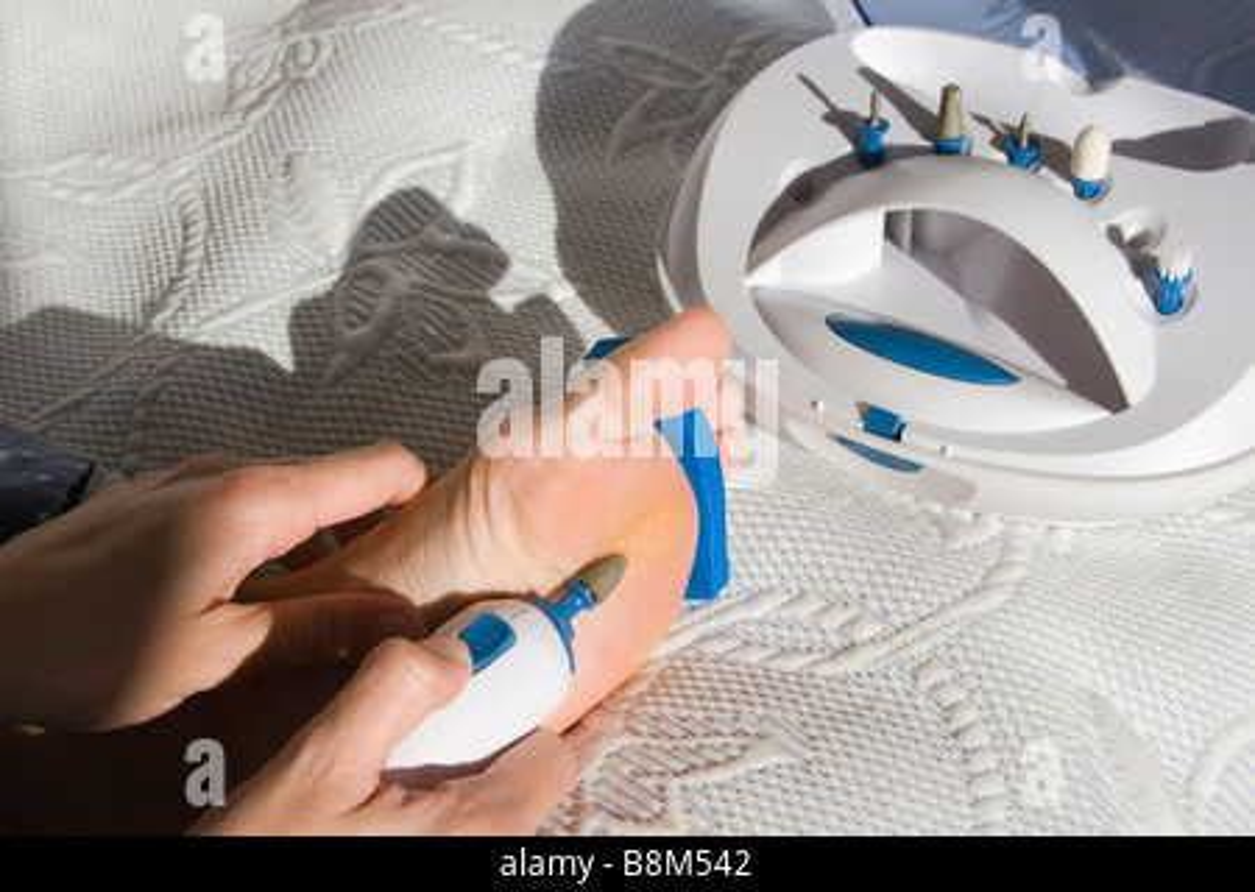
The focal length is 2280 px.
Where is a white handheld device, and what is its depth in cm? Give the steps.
Pixel: (508, 673)
Edges: (394, 770), (612, 556)
Span in pixels = √((612 − 394)² + (770 − 556)²) = 305 px
Physical span ≈ 9.5 cm
Distance from the camera = focal length × physical span ÷ span in pixels = 2280 × 9.5 ÷ 305 = 71.0 cm
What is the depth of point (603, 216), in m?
0.965
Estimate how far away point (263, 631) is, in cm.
72.4
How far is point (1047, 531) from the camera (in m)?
0.829
